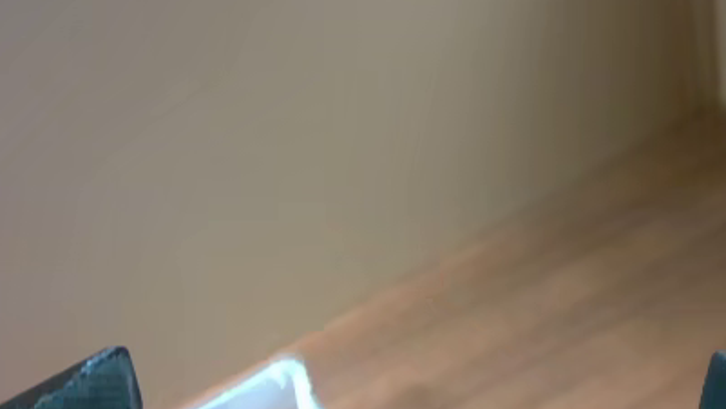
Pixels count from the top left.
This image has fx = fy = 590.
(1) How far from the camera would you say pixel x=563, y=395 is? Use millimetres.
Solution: 599 millimetres.
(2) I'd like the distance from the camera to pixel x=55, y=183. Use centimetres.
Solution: 65.5 centimetres.
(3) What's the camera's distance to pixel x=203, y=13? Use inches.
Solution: 23.4 inches.
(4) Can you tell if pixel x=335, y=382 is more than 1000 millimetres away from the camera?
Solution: Nope.
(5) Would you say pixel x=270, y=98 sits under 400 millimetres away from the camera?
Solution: Nope.
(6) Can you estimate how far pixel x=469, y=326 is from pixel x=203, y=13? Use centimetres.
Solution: 46.6 centimetres.
